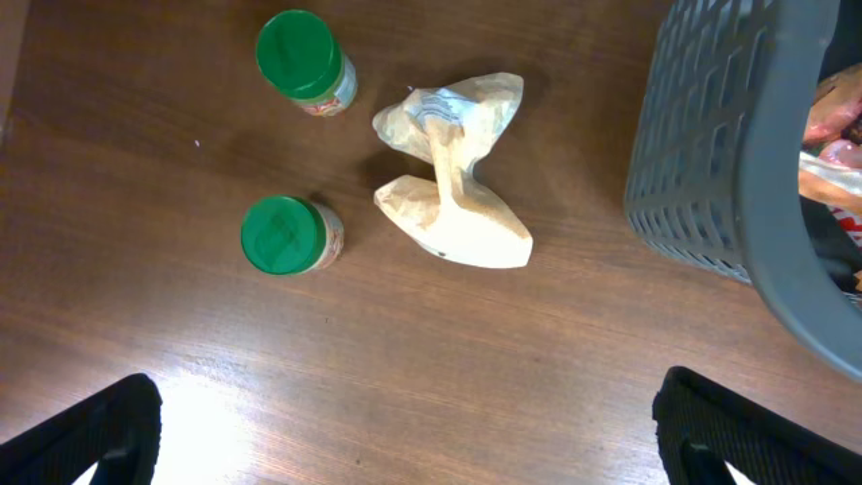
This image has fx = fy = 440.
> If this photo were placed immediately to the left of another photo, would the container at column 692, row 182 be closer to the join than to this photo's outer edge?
yes
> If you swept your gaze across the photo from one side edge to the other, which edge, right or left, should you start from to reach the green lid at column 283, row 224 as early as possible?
left
